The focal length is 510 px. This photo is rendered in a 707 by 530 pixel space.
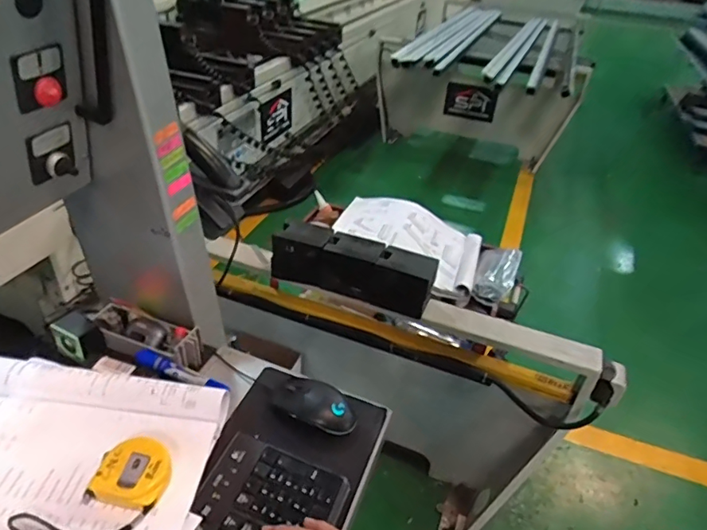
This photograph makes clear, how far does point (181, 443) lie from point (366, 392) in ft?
3.584

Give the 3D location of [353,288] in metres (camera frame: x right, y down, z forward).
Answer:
(0.001, 0.063, 1.384)

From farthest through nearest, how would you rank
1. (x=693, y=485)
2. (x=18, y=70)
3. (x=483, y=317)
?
1. (x=693, y=485)
2. (x=483, y=317)
3. (x=18, y=70)

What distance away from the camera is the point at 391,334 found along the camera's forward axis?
148.6 centimetres

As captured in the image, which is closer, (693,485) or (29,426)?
(29,426)

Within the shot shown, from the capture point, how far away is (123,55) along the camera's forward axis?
0.561 meters

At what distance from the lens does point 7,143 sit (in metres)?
0.529

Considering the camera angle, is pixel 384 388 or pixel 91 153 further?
pixel 384 388

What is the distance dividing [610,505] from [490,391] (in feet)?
2.547

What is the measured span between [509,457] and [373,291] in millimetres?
705

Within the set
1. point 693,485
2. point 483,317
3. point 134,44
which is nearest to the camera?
point 134,44

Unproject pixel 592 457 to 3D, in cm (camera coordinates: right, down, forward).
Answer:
(90.3, 72.6, 193.6)

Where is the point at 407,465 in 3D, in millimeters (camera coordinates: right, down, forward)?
(191, 713, 1827)

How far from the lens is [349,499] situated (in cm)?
58.1

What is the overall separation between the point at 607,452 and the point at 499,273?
0.956 meters

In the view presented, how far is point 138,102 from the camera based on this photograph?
0.589m

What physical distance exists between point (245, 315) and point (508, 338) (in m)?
0.839

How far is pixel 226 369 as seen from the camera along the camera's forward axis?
0.719m

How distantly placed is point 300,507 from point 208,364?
26.2cm

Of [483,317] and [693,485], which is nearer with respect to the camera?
[483,317]

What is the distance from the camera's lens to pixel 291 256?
4.526 feet

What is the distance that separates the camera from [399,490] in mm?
1744

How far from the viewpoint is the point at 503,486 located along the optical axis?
1.665 meters
